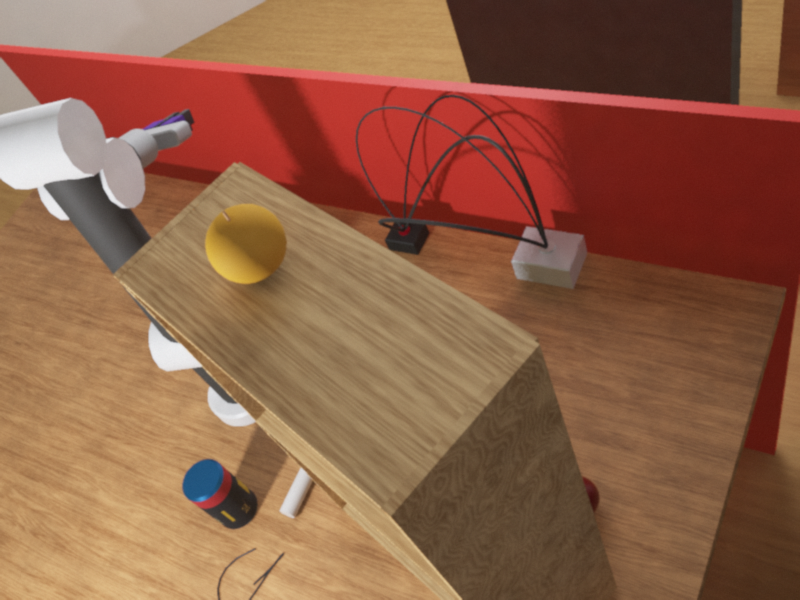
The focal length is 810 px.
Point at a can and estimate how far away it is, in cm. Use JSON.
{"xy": [219, 494], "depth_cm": 116.2}
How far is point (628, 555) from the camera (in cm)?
105.0
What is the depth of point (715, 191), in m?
1.18
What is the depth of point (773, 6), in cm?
254.9
